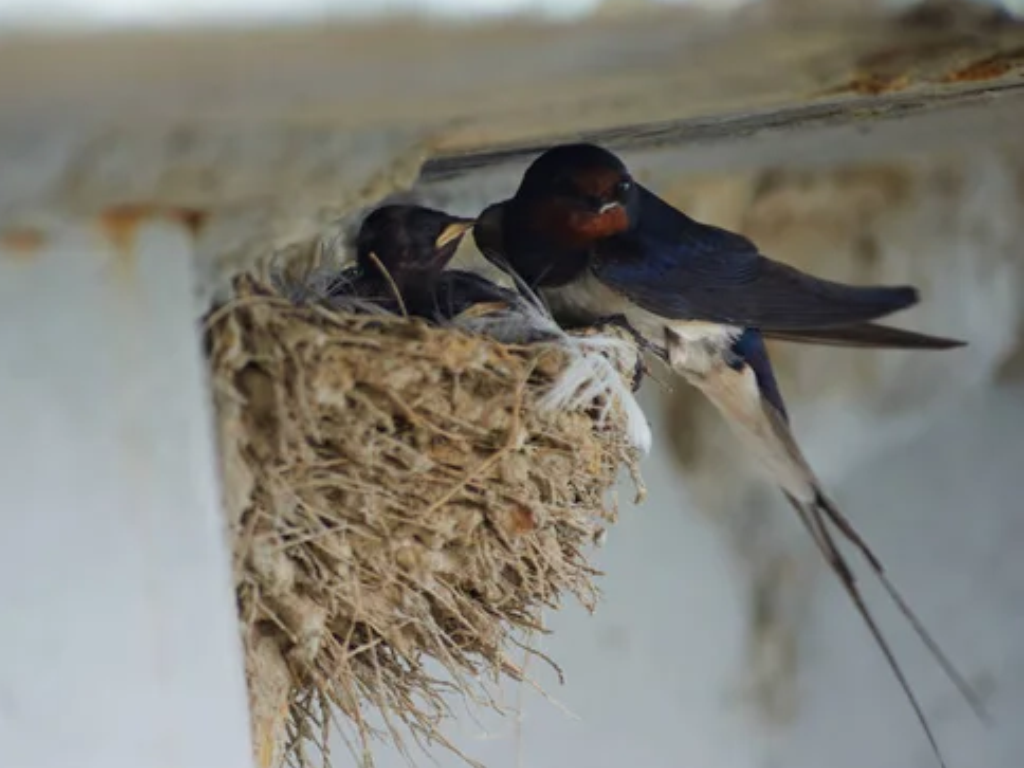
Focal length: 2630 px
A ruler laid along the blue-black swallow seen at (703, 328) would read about 17.0 centimeters.
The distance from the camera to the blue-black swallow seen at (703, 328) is 64.9 centimeters.
